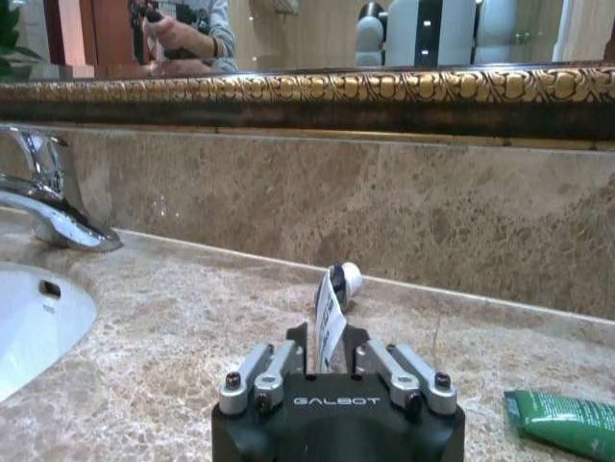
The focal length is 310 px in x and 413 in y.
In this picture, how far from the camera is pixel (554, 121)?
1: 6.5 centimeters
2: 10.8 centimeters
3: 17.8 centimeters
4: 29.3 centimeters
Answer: 4
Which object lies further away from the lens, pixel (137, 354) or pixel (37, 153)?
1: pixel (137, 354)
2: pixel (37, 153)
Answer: 2
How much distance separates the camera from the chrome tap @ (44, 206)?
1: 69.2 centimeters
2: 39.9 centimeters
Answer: 2
